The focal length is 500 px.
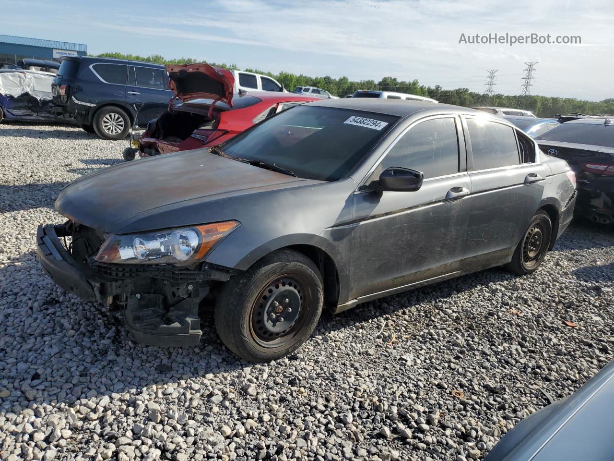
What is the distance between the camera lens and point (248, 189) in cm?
319

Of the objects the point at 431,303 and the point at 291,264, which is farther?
the point at 431,303

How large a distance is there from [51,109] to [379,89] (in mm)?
36261

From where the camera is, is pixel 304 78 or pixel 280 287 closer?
pixel 280 287

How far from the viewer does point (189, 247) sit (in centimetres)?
280

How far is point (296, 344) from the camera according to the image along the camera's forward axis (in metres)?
3.38

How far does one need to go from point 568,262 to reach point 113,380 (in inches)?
207

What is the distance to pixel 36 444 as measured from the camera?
245 cm

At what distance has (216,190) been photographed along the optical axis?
124 inches

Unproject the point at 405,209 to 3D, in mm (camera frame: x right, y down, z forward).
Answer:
(730, -158, 3682)

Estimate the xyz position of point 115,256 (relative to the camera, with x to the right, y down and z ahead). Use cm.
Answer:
(-106, 14, 274)

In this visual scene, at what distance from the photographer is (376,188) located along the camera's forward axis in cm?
350

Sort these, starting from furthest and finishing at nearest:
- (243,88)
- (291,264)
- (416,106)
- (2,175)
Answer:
(243,88)
(2,175)
(416,106)
(291,264)

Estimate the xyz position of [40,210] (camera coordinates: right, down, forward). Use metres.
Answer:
(-3.31, -0.25, 6.17)

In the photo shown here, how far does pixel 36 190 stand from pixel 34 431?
5521 millimetres

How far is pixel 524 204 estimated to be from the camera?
15.5 feet

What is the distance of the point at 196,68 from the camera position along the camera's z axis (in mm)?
6129

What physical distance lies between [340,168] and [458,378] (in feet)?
5.44

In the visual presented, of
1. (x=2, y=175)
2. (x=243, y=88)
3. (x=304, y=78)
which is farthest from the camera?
(x=304, y=78)

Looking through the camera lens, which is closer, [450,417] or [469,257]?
[450,417]

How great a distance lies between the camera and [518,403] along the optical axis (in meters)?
3.18

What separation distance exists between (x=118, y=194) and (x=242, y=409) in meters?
1.53

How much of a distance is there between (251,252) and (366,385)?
1.14 metres
